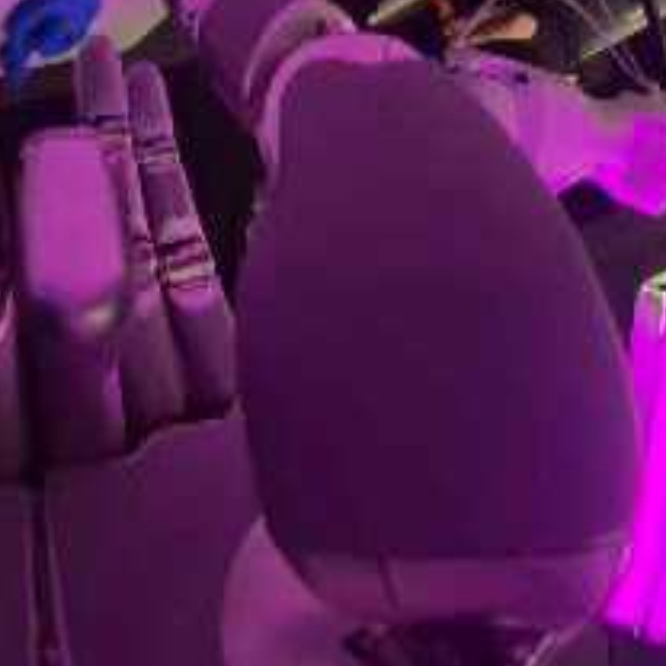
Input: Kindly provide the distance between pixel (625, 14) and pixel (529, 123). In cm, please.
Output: ~115.2 cm
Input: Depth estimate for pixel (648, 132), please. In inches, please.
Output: 17.7 in from the camera.
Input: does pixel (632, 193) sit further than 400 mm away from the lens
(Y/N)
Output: Y
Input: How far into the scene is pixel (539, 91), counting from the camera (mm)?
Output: 397 mm.
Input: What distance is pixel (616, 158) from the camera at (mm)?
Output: Maybe 463 mm.
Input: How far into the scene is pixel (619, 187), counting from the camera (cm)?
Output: It's 48.7 cm away.
